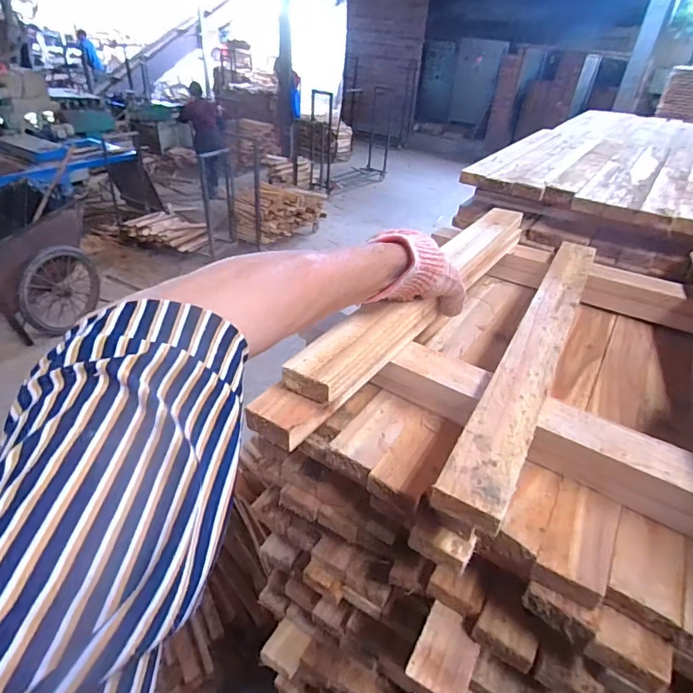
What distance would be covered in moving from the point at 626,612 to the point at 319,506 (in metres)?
0.25

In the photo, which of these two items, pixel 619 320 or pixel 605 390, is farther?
pixel 619 320

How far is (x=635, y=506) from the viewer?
335 millimetres

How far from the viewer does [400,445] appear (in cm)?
37.5

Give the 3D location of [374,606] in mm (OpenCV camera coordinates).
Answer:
(27, 245, 433)

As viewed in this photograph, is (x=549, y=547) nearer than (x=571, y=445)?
Yes

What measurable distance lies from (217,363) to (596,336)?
0.49 meters

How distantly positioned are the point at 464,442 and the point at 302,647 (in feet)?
1.28

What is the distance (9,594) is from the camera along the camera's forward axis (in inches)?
4.76

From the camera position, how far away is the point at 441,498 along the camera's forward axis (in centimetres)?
27.6

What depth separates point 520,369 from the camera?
37.8 cm

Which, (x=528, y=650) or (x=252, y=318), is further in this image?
(x=528, y=650)

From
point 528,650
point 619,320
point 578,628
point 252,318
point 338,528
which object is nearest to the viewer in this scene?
point 252,318

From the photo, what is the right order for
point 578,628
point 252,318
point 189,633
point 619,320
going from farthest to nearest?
point 189,633, point 619,320, point 578,628, point 252,318

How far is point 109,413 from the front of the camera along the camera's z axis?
17.4 centimetres

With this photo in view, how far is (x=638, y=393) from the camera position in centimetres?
45.7

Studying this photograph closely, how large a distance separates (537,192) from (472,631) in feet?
1.96

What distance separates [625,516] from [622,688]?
11.4 cm

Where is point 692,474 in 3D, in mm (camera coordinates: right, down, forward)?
(239, 89, 318)

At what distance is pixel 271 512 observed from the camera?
1.610ft

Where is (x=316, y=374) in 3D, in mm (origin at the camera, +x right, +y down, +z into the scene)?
(-21, 19, 321)

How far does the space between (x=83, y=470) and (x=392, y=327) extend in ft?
0.87

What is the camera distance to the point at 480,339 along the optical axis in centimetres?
52.3
